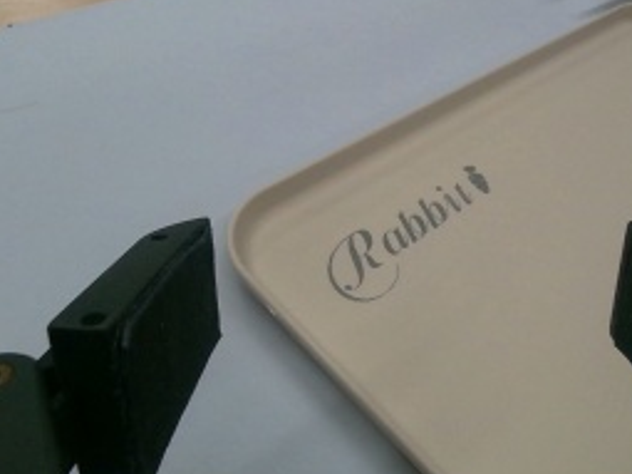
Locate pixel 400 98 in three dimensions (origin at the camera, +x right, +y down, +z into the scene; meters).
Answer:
(0.049, -0.081, 0.310)

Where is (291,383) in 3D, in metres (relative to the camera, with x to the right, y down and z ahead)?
(-0.008, 0.052, 0.191)

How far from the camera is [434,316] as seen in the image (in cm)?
20.7

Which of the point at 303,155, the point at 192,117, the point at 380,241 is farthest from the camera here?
the point at 192,117

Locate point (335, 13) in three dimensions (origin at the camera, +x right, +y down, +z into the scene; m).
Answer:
(0.014, -0.157, 0.380)

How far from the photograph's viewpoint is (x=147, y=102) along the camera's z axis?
30.4 centimetres

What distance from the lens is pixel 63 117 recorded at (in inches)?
11.64

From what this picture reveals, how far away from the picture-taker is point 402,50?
0.346 metres

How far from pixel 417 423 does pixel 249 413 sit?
57 millimetres

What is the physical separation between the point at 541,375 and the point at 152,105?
23.9cm

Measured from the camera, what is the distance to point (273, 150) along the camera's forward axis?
277 millimetres

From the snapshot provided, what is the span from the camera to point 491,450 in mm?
172

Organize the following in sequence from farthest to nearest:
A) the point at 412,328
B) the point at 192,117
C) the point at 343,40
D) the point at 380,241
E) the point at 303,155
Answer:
the point at 343,40 → the point at 192,117 → the point at 303,155 → the point at 380,241 → the point at 412,328

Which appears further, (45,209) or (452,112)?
(452,112)

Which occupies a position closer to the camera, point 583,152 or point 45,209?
point 45,209

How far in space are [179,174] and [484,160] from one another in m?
0.152

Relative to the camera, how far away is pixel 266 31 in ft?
1.180

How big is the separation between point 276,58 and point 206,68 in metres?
0.043

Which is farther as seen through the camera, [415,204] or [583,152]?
[583,152]

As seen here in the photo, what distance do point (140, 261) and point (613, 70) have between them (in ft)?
1.144

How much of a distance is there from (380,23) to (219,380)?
0.277 meters

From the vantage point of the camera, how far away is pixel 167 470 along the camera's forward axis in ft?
0.563

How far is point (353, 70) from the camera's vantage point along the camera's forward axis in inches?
12.94
